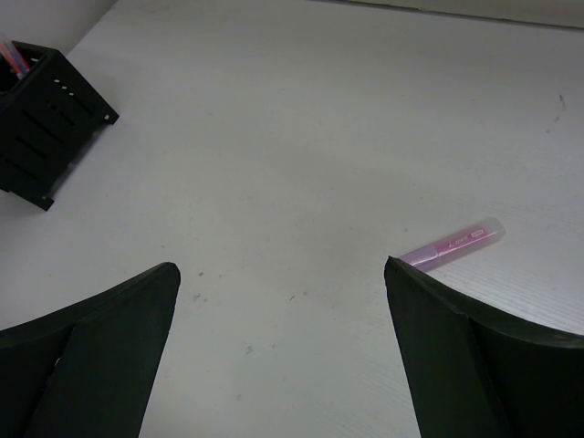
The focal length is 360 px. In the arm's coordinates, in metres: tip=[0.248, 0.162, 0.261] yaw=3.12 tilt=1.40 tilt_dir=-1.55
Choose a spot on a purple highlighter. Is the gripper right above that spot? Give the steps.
Purple highlighter: at (487, 232)
Spot straight below the gripper: (342, 359)
Offset right in the image ≈ 0.158 m
Offset up in the image ≈ 0.114 m
Image right, in the arm's axes = (cos(yaw), sin(yaw)) = (cos(3.12), sin(3.12)) = (-1.000, 0.022)
Image up, in the arm's axes = (-sin(yaw), cos(yaw)) = (-0.022, -1.000)
Move = offset right × image right + offset up × image up = 0.158 × (-1.000, 0.022) + 0.114 × (-0.022, -1.000) = (-0.161, -0.111) m
New position = tip + move = (0.248, 0.162) + (-0.161, -0.111) = (0.087, 0.051) m
Distance to move = √((-0.161)² + (-0.111)²) = 0.196 m
Lined up (within 0.02 m)? 0.196 ≥ 0.02, so no
